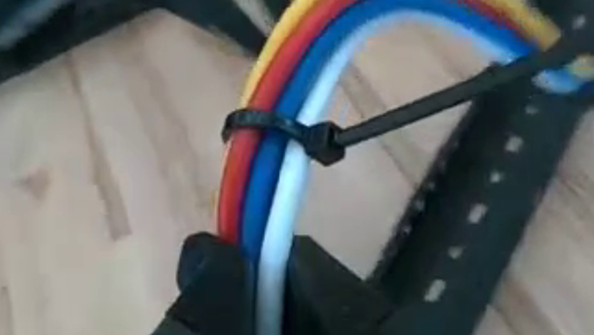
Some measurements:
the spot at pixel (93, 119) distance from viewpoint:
17.0 in
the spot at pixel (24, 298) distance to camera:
14.1 in
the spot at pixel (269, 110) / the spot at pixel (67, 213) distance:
12.8 in
